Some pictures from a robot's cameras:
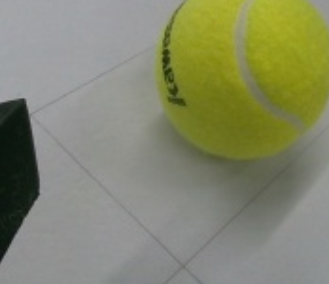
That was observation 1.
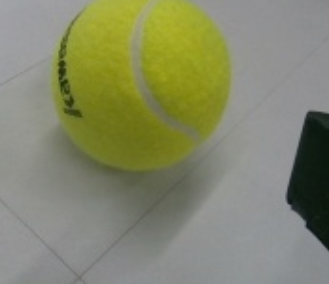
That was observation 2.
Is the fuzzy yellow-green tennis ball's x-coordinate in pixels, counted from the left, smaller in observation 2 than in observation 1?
yes
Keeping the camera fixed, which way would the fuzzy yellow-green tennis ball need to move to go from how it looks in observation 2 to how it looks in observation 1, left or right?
right
